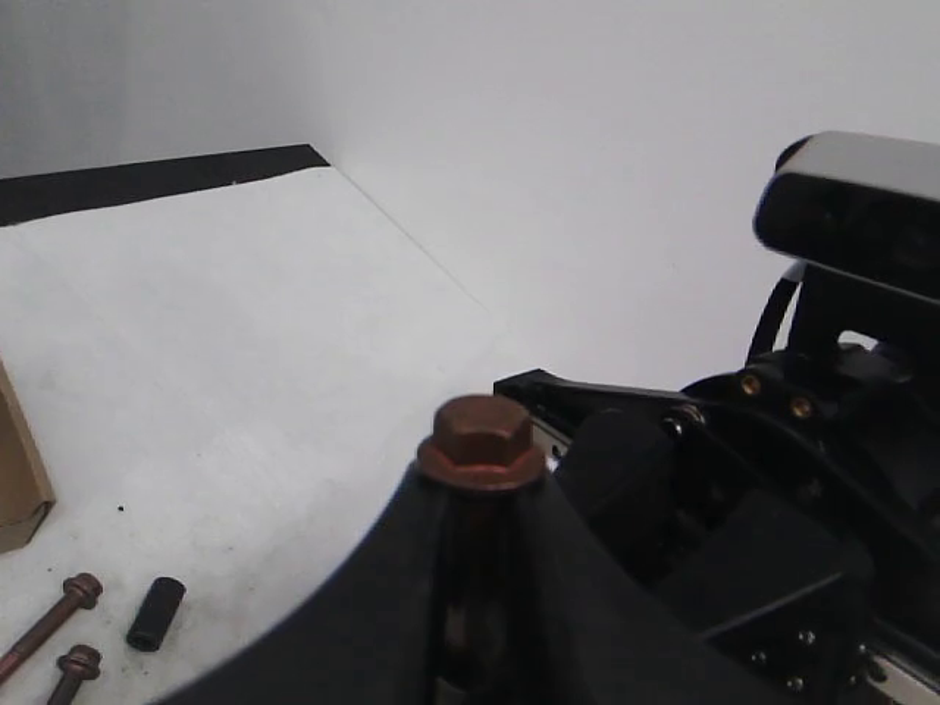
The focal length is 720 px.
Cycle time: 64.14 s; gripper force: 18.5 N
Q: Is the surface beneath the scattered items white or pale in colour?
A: Yes, it is.
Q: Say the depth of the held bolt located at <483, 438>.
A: 10 centimetres
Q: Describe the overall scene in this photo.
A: A dark gripper in the foreground holds a reddish-brown flanged hex bolt upright over a white surface. To the lower left lie two more bolts and a small black cylinder, with part of a brown cardboard-like object at the left edge. Black robotic equipment fills the right side.
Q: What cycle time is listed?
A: 64.14 s
